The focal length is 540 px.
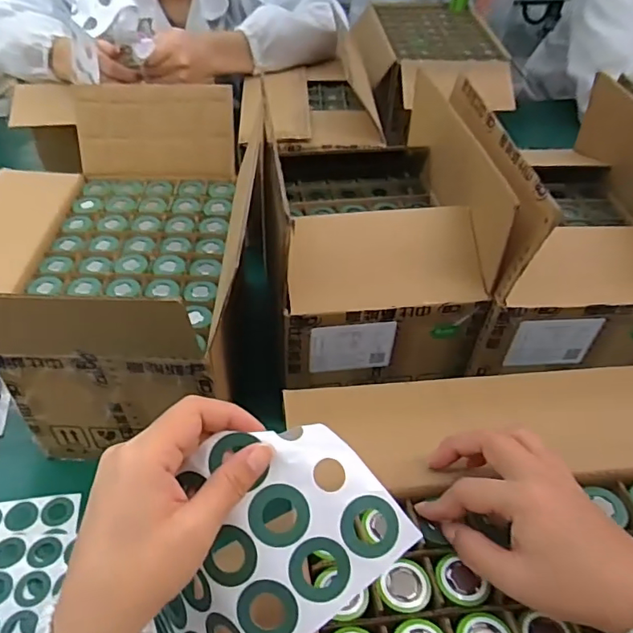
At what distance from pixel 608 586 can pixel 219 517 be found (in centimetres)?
19.9

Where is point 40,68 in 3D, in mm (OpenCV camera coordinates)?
(-395, -347, 796)

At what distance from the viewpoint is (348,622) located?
292 mm

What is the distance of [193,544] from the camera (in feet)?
0.76

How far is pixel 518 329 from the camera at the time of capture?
0.51 m

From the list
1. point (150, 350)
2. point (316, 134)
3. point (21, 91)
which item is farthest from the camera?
point (21, 91)

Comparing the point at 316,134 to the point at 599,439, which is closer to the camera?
the point at 599,439

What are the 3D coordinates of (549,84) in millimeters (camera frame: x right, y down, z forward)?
(488, -480, 1243)

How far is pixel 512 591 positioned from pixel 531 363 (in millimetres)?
291

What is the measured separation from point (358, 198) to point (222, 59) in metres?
0.32

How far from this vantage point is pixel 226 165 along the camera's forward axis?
650mm

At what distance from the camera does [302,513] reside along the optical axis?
0.27 metres

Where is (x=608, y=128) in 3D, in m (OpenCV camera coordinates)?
(0.315, -0.199, 0.635)

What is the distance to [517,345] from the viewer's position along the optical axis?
1.705ft

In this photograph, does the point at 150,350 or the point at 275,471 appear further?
the point at 150,350

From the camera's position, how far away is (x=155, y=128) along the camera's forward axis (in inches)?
25.18

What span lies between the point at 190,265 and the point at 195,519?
1.117 feet

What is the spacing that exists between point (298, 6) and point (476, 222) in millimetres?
596

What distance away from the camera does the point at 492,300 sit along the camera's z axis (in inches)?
19.63

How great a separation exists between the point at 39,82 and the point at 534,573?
889 mm

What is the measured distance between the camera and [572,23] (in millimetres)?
1116

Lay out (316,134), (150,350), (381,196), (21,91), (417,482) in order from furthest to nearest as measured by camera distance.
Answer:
(21,91), (316,134), (381,196), (150,350), (417,482)

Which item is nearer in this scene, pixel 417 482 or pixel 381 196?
pixel 417 482
